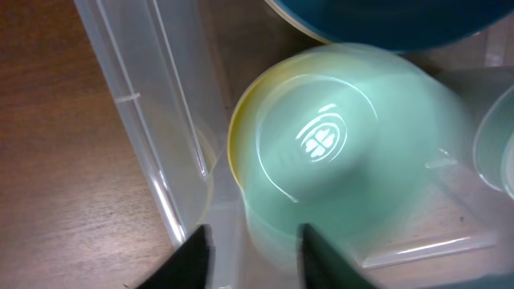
- left/right shift for the container at x=185, y=50: left: 58 millimetres
- Own-frame vertical gripper shift toward the container at x=185, y=50: up
- axial distance tip to the container at x=185, y=50: 150 millimetres
